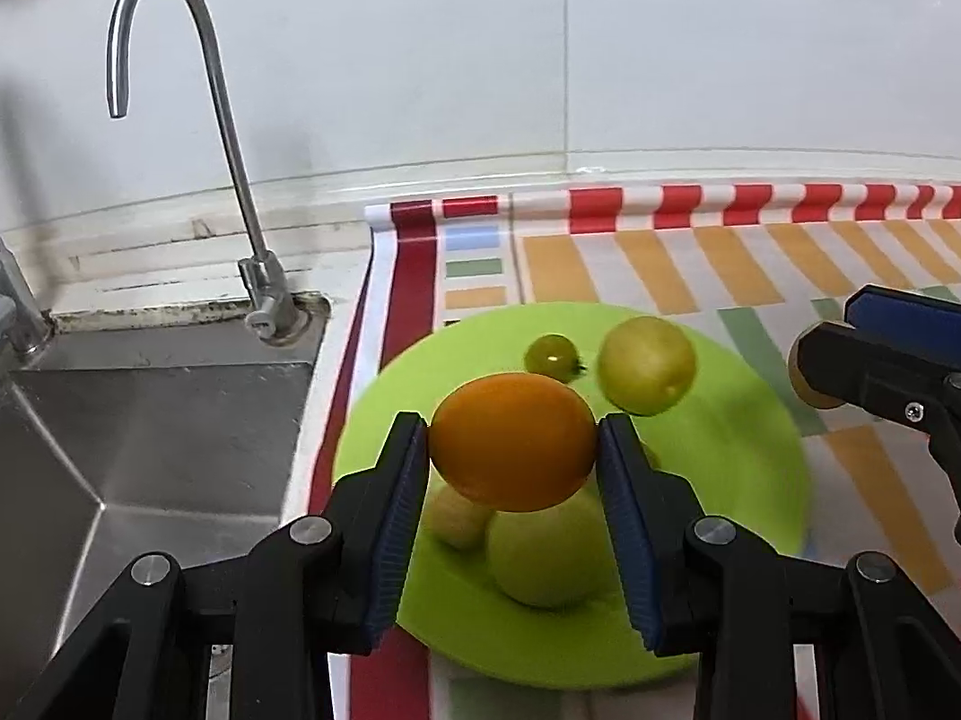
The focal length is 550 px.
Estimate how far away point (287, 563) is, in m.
0.069
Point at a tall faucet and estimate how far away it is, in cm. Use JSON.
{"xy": [275, 315], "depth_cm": 34.2}
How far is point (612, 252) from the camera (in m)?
0.413
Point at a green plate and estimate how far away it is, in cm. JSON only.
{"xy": [729, 437], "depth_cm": 25.2}
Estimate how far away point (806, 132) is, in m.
0.422
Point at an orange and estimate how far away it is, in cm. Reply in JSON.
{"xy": [510, 440], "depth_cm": 11.3}
